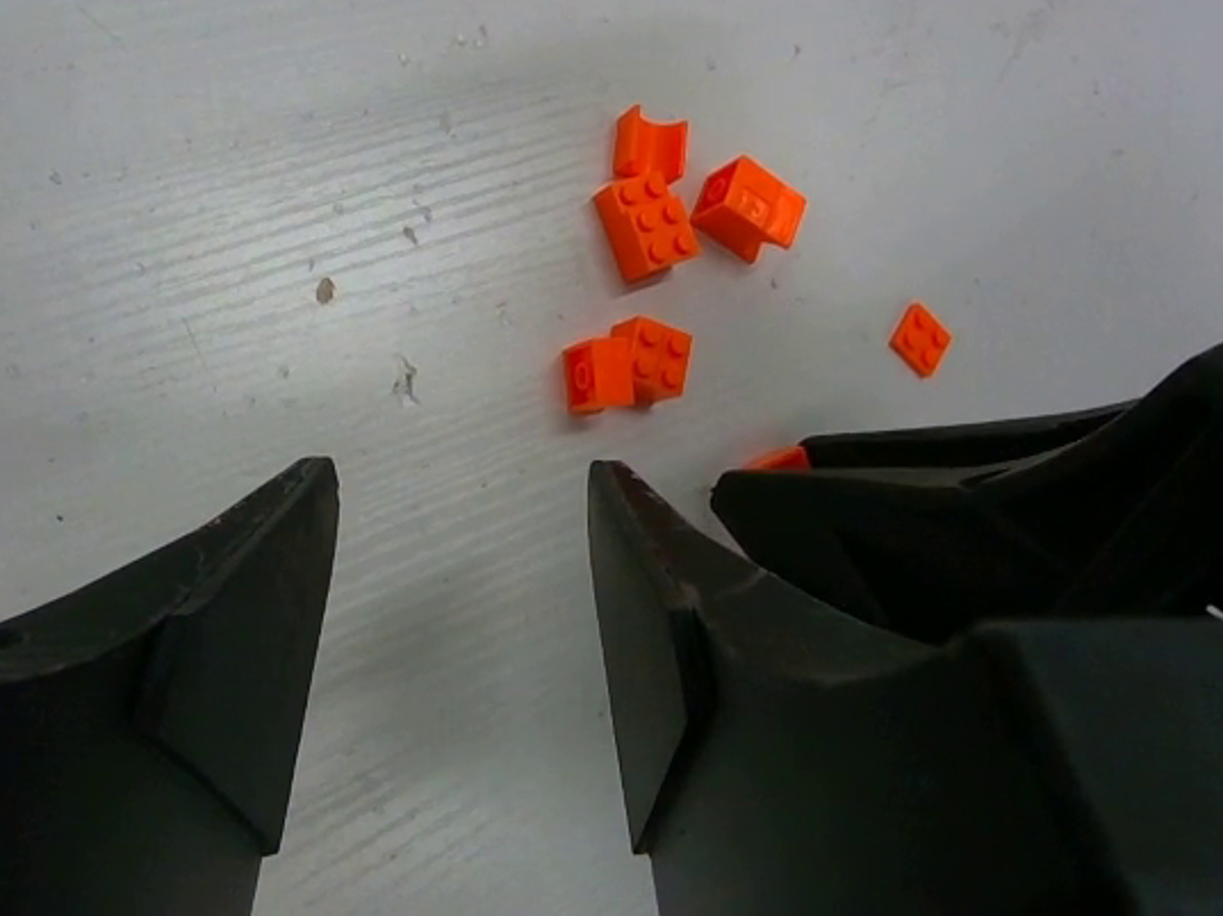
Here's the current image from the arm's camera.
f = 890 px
- The small orange lego at 748,210 less wide than 4.1 cm?
- Yes.
- The small smooth orange brick at 597,363 less wide than 3 cm?
- Yes.
